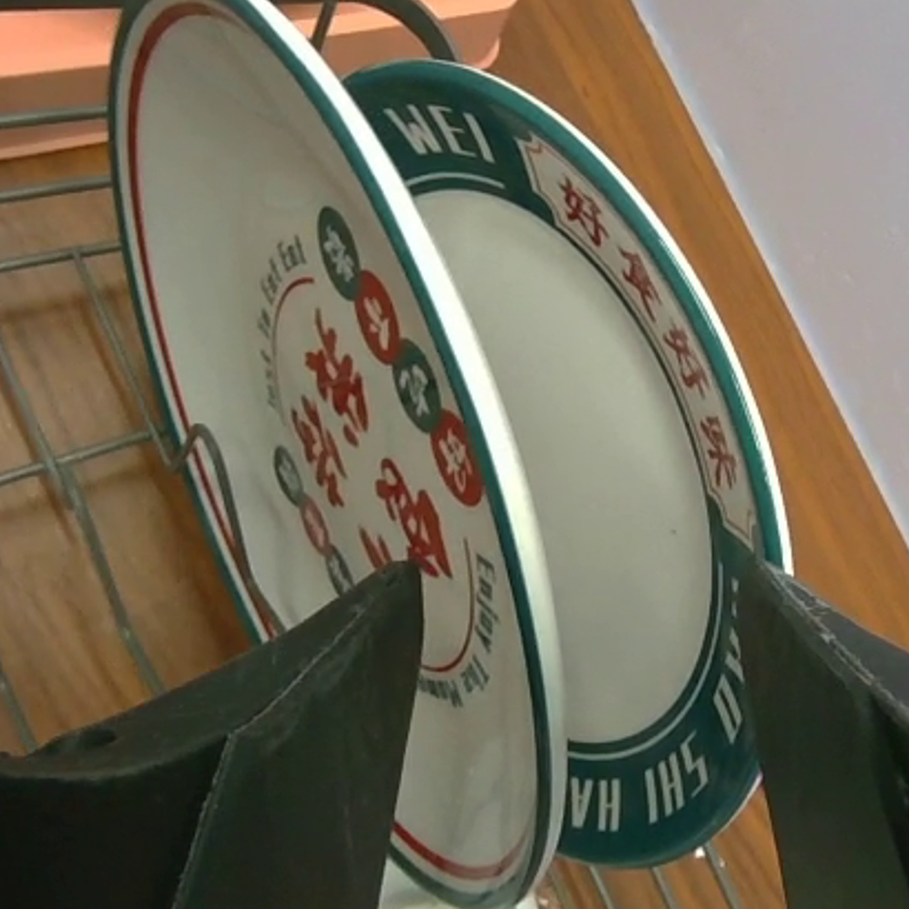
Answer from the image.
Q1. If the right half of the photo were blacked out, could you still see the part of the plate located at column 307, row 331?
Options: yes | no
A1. yes

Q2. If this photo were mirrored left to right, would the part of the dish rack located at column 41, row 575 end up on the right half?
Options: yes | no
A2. yes

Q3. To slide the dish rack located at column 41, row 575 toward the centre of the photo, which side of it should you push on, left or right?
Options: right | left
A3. left

